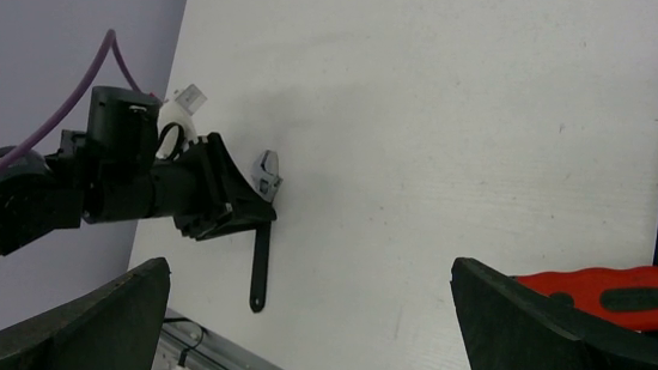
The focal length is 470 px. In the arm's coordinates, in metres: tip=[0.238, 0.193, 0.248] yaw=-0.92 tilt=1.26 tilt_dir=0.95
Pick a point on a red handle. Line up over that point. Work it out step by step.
Red handle: pixel (646, 297)
Where the gripper would land: (562, 306)
Offset right in the image ≈ 0.060 m
Offset up in the image ≈ -0.003 m
Image right, in the arm's axes = (cos(yaw), sin(yaw)) = (cos(-0.92), sin(-0.92)) = (0.606, -0.796)
Image up, in the arm's axes = (-sin(yaw), cos(yaw)) = (0.796, 0.606)
Move = offset right × image right + offset up × image up = 0.060 × (0.606, -0.796) + (-0.003) × (0.796, 0.606) = (0.034, -0.050) m
New position = tip + move = (0.238, 0.193) + (0.034, -0.050) = (0.272, 0.143) m
Distance to move = √(0.034² + (-0.050)²) = 0.060 m
Lined up before moving (within 0.02 m)? 0.060 ≥ 0.02, so no
